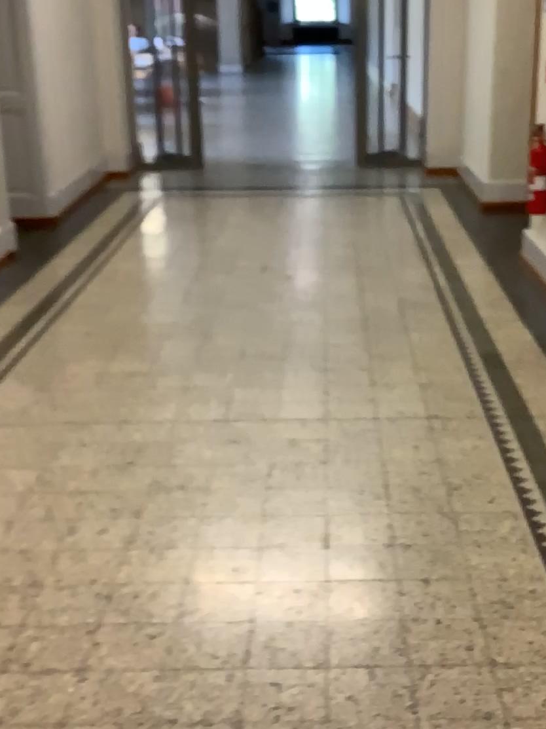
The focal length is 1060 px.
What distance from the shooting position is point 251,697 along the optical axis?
2.50 meters

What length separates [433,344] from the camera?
4897 mm

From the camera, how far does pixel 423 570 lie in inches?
119

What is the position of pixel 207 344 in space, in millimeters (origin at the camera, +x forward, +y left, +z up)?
(5010, 308, 97)

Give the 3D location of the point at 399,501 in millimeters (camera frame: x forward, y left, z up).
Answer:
(3442, -411, -445)

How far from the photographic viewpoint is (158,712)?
97.1 inches

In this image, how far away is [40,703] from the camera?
99.2 inches

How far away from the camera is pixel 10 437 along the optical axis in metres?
4.02

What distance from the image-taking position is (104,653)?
269 centimetres

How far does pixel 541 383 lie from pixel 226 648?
218cm

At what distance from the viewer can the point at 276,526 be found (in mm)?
3311

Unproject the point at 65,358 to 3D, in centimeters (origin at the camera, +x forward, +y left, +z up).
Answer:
(485, 94, 3)

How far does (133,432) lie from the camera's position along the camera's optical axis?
4039 millimetres
